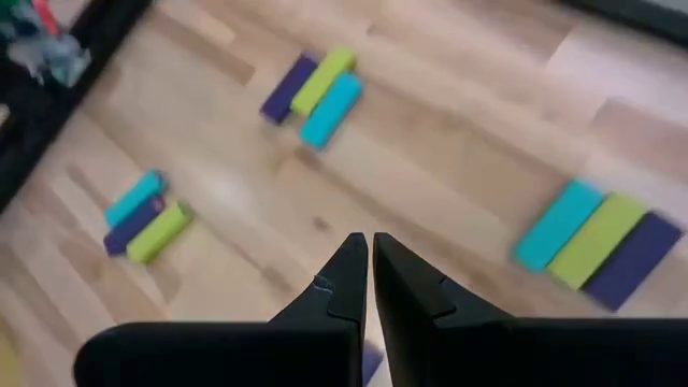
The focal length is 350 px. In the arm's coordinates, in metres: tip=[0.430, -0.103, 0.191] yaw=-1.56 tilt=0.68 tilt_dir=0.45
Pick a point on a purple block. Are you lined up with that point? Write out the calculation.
Purple block: pixel (643, 247)
Where the gripper would land if lowered straight down: (432, 267)
Error right in the picture ≈ 0.146 m
Error up in the picture ≈ 0.011 m
Picture right, in the arm's axes = (cos(yaw), sin(yaw)) = (cos(-1.56), sin(-1.56)) = (0.011, -1.000)
Picture up, in the arm's axes = (-sin(yaw), cos(yaw)) = (1.000, 0.011)
Move = error right · picture right + error up · picture up = 0.146 · (0.011, -1.000) + 0.011 · (1.000, 0.011) = (0.013, -0.146) m
Target = tip + move = (0.430, -0.103) + (0.013, -0.146) = (0.443, -0.249) m
Distance to move = √(0.013² + (-0.146)²) = 0.147 m
Lined up (within 0.02 m)? 0.147 ≥ 0.02, so no
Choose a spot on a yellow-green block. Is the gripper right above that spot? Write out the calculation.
Yellow-green block: pixel (574, 264)
Where the gripper would land if lowered straight down: (432, 267)
Error right in the picture ≈ 0.102 m
Error up in the picture ≈ 0.000 m
Picture right, in the arm's axes = (cos(yaw), sin(yaw)) = (cos(-1.56), sin(-1.56)) = (0.011, -1.000)
Picture up, in the arm's axes = (-sin(yaw), cos(yaw)) = (1.000, 0.011)
Move = error right · picture right + error up · picture up = 0.102 · (0.011, -1.000) + 0.000 · (1.000, 0.011) = (0.001, -0.102) m
Target = tip + move = (0.430, -0.103) + (0.001, -0.102) = (0.431, -0.205) m
Distance to move = √(0.001² + (-0.102)²) = 0.102 m
Lined up (within 0.02 m)? 0.102 ≥ 0.02, so no
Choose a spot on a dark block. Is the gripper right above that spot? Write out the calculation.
Dark block: pixel (115, 241)
Where the gripper would land if lowered straight down: (432, 267)
Error right in the picture ≈ -0.326 m
Error up in the picture ≈ 0.027 m
Picture right, in the arm's axes = (cos(yaw), sin(yaw)) = (cos(-1.56), sin(-1.56)) = (0.011, -1.000)
Picture up, in the arm's axes = (-sin(yaw), cos(yaw)) = (1.000, 0.011)
Move = error right · picture right + error up · picture up = -0.326 · (0.011, -1.000) + 0.027 · (1.000, 0.011) = (0.023, 0.326) m
Target = tip + move = (0.430, -0.103) + (0.023, 0.326) = (0.453, 0.223) m
Distance to move = √(0.023² + 0.326²) = 0.327 m
Lined up (within 0.02 m)? 0.327 ≥ 0.02, so no
